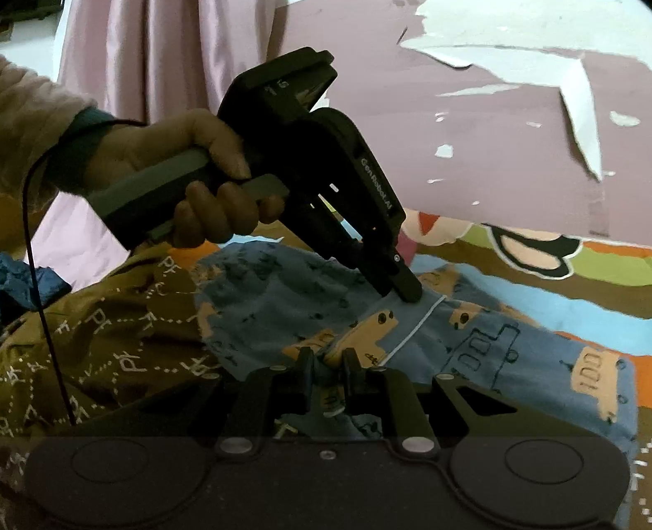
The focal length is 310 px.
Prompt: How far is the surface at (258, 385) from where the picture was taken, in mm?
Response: Approximately 79 millimetres

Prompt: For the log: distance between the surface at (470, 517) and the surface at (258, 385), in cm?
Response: Approximately 6.3 centimetres

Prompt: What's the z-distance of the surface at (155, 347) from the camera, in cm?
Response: Approximately 26.2 centimetres

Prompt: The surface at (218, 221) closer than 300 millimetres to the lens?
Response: Yes

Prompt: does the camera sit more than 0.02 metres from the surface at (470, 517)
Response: Yes

